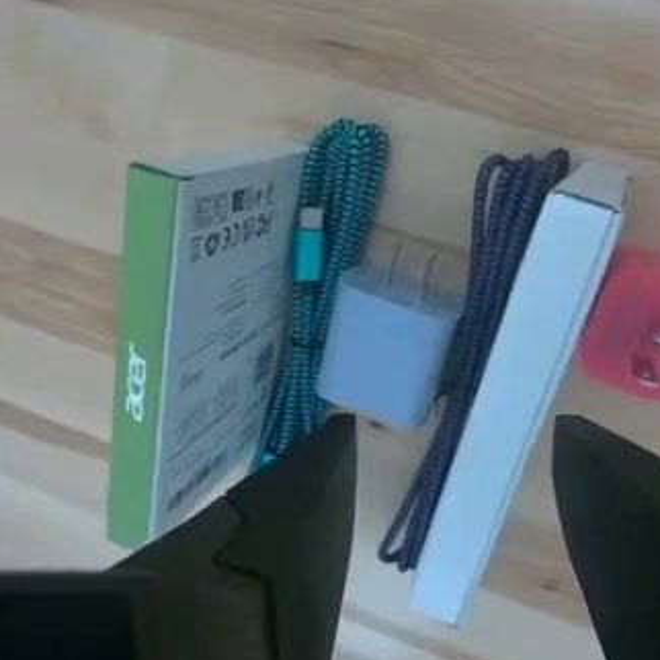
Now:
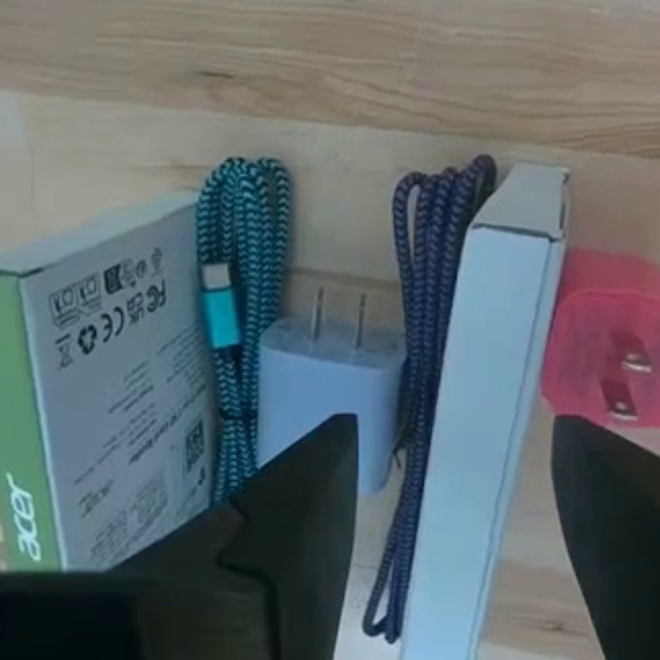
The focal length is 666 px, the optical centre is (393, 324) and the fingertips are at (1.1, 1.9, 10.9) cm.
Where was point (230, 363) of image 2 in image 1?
[309, 296]
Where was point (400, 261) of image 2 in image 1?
[474, 228]
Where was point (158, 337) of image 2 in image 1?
[259, 259]
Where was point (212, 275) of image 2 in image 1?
[307, 217]
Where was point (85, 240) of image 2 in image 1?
[220, 163]
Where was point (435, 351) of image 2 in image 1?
[491, 311]
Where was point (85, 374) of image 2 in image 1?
[204, 272]
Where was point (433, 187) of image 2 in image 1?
[513, 169]
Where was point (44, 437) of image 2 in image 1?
[168, 315]
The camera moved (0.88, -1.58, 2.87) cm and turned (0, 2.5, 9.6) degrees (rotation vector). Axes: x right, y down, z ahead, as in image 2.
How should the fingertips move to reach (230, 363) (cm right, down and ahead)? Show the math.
Same point in image 1: (309, 296)
Lens distortion: small
Corrected for the turn = (309, 296) rotated by (0, -2.5, -9.6) degrees = (276, 313)
Disparity in y = 313 - 363 = -50 px
Pixels from centre = 313 - 324 = -11 px
Depth = (focal length · move down - pixels from centre · move ahead) / disparity = (666 · (-1.58) - (-11) · 2.87) / (-50) = (-1052.28 - (-31.57)) / (-50) = -1020.71 / (-50) = 20.4 cm
Right of the camera = (x - centre x) · depth / focal length = (230 - 393) · 20.4 / 666 = -5.0 cm
Down from the camera = (y - centre y) · depth / focal length = (363 - 324) · 20.4 / 666 = 1.2 cm
From the fingertips = (right, down, depth) - fingertips = (-5.0, 1.2, 20.4) - (1.1, 1.9, 10.9) = (-6.1, -0.7, 9.5) cm
Between the fingers? no
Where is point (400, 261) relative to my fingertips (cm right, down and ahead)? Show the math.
Same point in image 1: (474, 228)
Lens distortion: small
Corrected for the turn = (474, 228) rotated by (0, -2.5, -9.6) degrees = (428, 219)
Disparity in y = 219 - 261 = -42 px
Pixels from centre = 219 - 324 = -105 px
Depth = (focal length · move down - pixels from centre · move ahead) / disparity = (666 · (-1.58) - (-105) · 2.87) / (-42) = (-1052.28 - (-301.35)) / (-42) = -750.93 / (-42) = 17.9 cm
Right of the camera = (x - centre x) · depth / focal length = (400 - 393) · 17.9 / 666 = 0.2 cm
Down from the camera = (y - centre y) · depth / focal length = (261 - 324) · 17.9 / 666 = -1.7 cm
From the fingertips = (right, down, depth) - fingertips = (0.2, -1.7, 17.9) - (1.1, 1.9, 10.9) = (-0.9, -3.6, 7.0) cm
Between the fingers? no
